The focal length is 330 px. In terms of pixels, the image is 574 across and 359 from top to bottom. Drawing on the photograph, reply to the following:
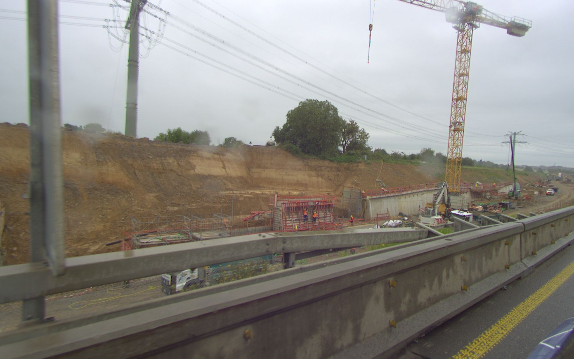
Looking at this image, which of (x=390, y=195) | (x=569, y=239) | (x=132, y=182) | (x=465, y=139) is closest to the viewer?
(x=569, y=239)

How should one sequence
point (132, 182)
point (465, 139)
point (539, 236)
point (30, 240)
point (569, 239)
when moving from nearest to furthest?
1. point (539, 236)
2. point (569, 239)
3. point (30, 240)
4. point (132, 182)
5. point (465, 139)

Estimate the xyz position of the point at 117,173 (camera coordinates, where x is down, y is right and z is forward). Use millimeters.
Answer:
(-920, -25561, 49946)

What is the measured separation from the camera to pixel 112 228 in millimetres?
42023

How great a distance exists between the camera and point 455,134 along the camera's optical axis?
56.8m

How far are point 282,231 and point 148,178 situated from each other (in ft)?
82.5

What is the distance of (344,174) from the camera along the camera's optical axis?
2979 inches

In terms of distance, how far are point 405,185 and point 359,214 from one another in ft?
58.7

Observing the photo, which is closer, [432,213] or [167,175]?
[432,213]

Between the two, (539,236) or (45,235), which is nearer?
(539,236)

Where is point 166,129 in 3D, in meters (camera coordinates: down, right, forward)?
(-11.03, -27.80, 76.40)

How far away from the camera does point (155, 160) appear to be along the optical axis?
5970cm

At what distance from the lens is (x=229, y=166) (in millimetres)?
68474

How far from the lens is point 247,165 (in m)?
75.0

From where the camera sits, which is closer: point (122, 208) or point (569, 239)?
point (569, 239)

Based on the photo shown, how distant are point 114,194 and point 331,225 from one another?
100 ft

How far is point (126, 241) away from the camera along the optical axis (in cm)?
3904

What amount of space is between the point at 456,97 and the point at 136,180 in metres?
53.9

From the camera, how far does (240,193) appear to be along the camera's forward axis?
6309 cm

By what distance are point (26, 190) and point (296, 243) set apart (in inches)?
1369

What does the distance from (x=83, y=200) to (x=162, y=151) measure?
812 inches

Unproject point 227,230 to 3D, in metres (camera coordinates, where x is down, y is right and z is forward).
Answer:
(6.33, -7.63, 42.77)

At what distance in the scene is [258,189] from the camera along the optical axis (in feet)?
222
